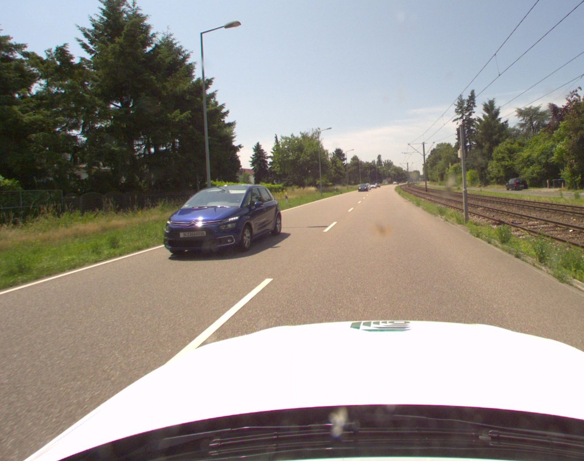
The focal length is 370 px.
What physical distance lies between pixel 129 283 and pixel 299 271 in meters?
2.75

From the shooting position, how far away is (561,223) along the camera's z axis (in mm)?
10100

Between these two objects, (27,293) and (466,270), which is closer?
(466,270)

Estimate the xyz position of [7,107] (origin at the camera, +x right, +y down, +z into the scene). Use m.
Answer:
(-15.43, -7.05, 24.08)

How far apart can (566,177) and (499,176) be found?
21.3 metres

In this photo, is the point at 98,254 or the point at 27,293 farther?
the point at 98,254

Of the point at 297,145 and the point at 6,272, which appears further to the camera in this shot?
the point at 297,145

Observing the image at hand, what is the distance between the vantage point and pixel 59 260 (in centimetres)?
942

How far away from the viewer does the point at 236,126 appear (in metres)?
35.3

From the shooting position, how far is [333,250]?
28.3 feet

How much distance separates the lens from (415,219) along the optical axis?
14.4 metres

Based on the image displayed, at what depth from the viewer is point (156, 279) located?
707 cm

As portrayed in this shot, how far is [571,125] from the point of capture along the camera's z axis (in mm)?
26888

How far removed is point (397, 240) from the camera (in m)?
9.43

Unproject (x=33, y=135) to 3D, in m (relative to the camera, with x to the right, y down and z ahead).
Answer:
(-13.97, -5.48, 23.91)

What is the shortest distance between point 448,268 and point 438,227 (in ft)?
19.5

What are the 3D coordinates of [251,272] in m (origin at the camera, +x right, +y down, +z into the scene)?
(-0.61, 0.70, 6.93)

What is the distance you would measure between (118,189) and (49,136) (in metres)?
5.73

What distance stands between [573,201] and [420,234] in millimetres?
12312

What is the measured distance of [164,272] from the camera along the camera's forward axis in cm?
753

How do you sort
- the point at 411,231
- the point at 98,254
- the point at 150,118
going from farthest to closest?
the point at 150,118 > the point at 411,231 > the point at 98,254

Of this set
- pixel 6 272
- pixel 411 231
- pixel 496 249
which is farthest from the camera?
pixel 411 231

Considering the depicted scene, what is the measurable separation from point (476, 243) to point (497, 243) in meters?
0.55
